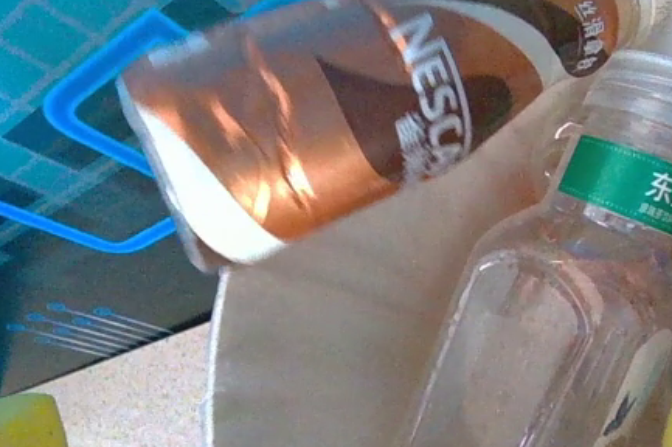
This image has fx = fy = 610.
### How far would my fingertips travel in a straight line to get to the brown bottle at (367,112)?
~6.6 centimetres

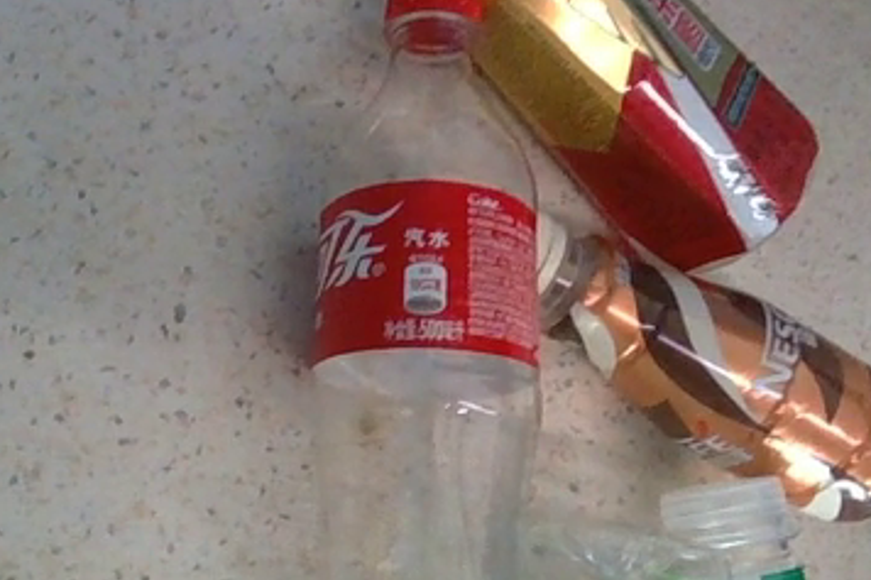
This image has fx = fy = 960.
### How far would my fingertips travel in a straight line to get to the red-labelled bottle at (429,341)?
~14.1 centimetres

